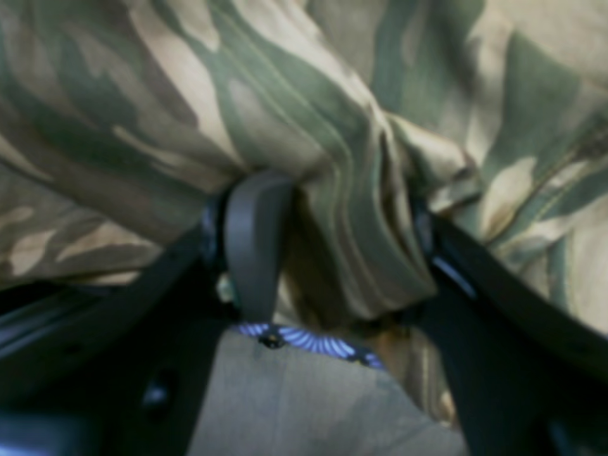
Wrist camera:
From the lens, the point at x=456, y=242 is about 8.0 centimetres away.
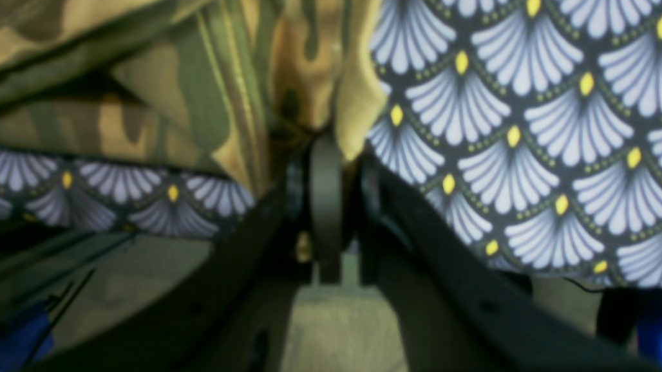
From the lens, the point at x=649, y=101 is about 10.4 centimetres away.
